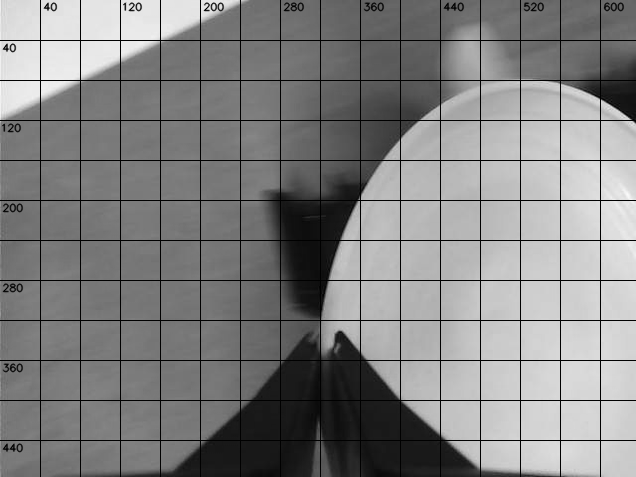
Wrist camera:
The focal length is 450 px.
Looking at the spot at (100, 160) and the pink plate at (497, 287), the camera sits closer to the pink plate at (497, 287).
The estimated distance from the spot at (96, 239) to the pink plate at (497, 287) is fifty-four centimetres.
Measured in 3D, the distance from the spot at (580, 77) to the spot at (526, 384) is forty-two centimetres.
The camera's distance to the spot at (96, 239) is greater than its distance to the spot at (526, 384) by forty-two centimetres.
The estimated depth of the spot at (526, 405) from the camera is fifteen centimetres.
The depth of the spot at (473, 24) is fifty-one centimetres.
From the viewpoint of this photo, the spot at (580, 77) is forty-six centimetres away.
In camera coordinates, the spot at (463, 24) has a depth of fifty-one centimetres.
